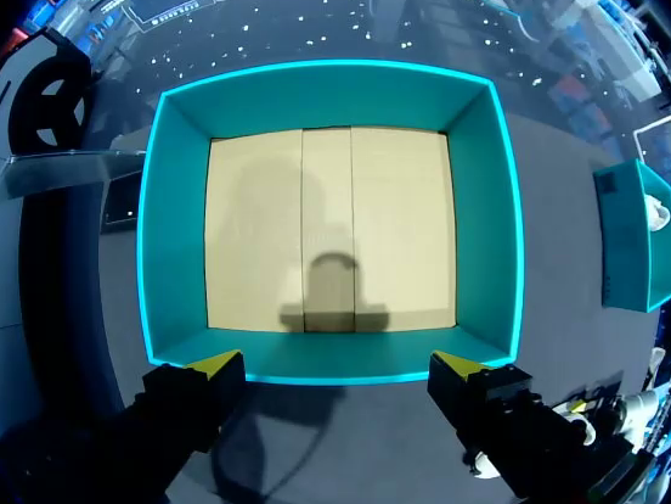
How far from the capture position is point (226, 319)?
0.333 m

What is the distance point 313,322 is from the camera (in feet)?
1.082

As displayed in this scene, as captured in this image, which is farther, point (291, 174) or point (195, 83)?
point (291, 174)

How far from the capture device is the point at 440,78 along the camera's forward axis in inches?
8.24

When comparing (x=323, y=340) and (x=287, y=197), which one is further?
(x=287, y=197)

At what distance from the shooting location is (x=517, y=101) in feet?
1.107

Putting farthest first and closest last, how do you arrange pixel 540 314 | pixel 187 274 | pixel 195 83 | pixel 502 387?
pixel 540 314 → pixel 187 274 → pixel 195 83 → pixel 502 387

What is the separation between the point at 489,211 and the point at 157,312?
374 mm

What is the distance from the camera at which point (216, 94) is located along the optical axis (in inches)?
8.95

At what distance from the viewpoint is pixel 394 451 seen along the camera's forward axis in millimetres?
323

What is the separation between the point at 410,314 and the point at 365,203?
159 mm

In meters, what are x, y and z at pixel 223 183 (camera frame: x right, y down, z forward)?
(-0.162, -0.099, 0.336)

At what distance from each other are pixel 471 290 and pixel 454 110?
232mm

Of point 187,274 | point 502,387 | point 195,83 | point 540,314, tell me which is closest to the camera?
point 502,387

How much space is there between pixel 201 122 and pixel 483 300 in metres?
0.420

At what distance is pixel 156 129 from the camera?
0.670ft

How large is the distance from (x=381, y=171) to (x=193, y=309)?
12.29 inches

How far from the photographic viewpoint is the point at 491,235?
240 millimetres

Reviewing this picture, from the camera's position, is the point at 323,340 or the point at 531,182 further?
the point at 531,182

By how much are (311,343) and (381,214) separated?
0.184 metres

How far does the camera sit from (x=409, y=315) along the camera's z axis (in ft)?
1.074

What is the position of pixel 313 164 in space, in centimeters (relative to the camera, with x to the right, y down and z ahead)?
(-3.1, -11.7, 33.4)

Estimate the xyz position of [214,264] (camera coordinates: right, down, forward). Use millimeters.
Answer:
(-171, 16, 335)
